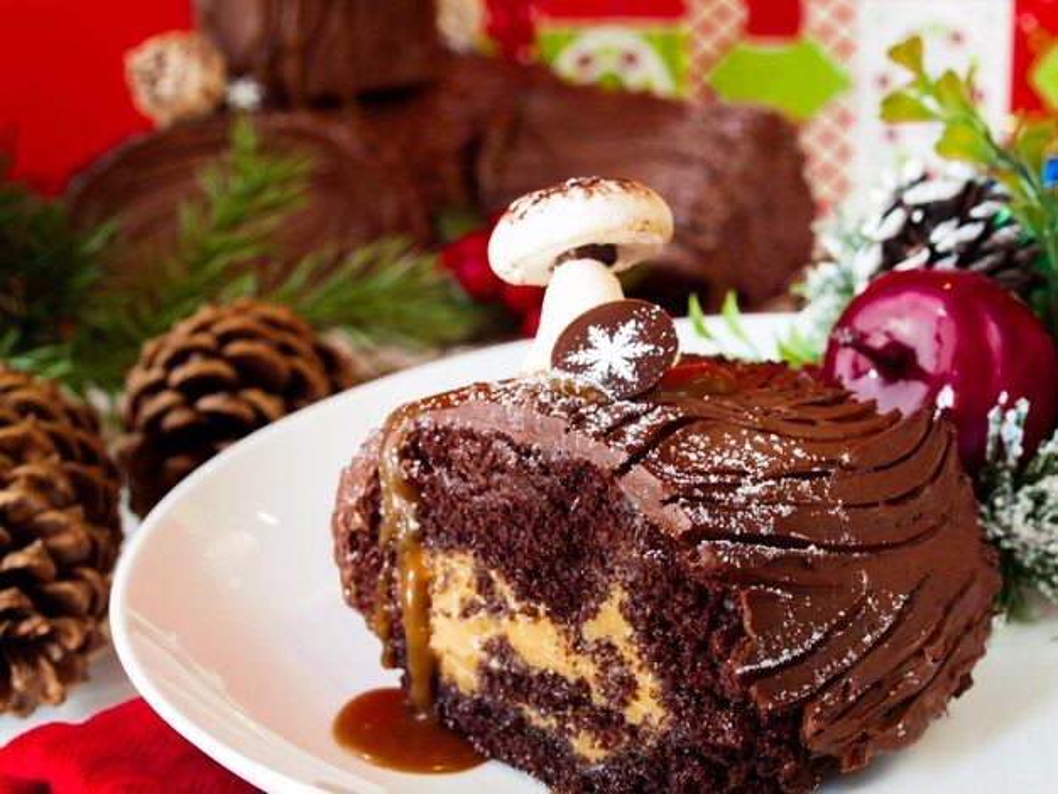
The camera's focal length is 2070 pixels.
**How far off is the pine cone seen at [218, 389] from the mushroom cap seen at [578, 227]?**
~17.0 centimeters

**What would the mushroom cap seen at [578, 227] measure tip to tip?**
~3.4 centimeters

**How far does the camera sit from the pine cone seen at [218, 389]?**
~52.1 centimeters

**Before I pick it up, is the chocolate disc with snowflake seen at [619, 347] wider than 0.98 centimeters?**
Yes

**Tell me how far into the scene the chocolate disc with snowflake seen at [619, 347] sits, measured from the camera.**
~37.0 centimeters

